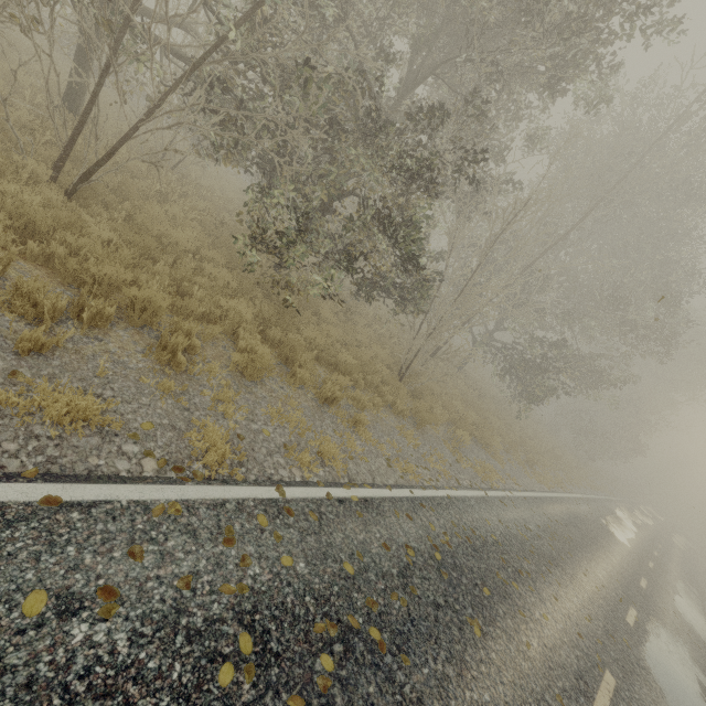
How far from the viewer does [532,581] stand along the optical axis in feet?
22.4

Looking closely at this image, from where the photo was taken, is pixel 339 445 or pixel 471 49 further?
pixel 471 49

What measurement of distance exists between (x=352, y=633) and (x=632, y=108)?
76.7ft

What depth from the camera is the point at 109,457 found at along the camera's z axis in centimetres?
340

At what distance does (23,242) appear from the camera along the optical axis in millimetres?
5152

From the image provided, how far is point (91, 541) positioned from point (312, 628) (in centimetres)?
202

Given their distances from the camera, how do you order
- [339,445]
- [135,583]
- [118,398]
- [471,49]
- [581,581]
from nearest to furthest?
[135,583]
[118,398]
[339,445]
[581,581]
[471,49]

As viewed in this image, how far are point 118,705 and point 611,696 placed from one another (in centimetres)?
728

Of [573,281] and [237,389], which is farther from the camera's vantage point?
[573,281]

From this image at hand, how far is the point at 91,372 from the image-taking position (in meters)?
4.05

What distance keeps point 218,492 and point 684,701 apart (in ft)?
34.9

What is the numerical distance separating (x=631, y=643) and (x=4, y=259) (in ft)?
42.6

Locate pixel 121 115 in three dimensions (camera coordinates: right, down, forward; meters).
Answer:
(-9.61, -9.89, 14.68)

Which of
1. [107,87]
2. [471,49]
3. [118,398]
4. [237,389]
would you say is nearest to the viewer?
[118,398]

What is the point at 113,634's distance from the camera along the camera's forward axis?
2303 mm

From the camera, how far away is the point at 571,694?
194 inches

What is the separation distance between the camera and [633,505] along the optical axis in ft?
109

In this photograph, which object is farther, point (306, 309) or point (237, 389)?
point (306, 309)

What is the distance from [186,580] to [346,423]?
4.70m

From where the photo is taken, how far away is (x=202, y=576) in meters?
2.95

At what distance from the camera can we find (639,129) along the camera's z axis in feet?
52.5

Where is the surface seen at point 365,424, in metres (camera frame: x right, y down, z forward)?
(0.26, 1.48, 7.36)
